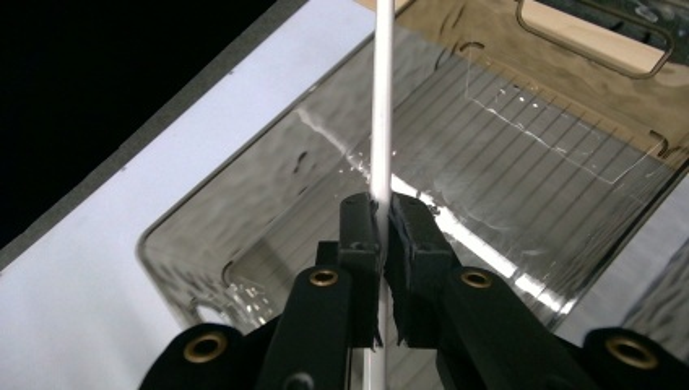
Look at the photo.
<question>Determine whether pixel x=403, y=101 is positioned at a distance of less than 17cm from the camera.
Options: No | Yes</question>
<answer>No</answer>
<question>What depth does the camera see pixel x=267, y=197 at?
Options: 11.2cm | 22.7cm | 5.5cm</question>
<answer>22.7cm</answer>
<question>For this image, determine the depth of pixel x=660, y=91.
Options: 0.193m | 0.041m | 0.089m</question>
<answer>0.193m</answer>
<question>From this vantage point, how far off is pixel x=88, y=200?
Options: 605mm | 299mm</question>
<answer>299mm</answer>
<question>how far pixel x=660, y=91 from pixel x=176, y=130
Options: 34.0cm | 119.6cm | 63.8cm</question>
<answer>34.0cm</answer>
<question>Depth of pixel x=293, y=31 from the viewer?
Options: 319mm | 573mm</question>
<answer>319mm</answer>
